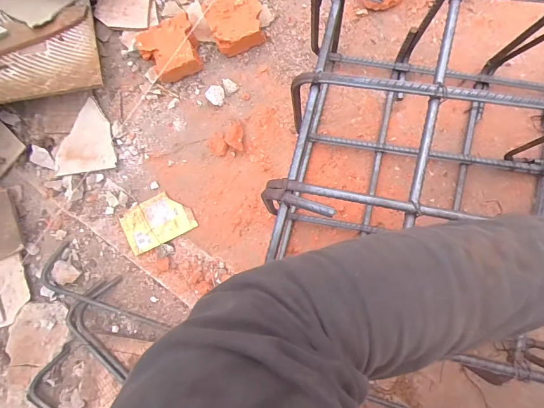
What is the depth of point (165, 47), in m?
0.530
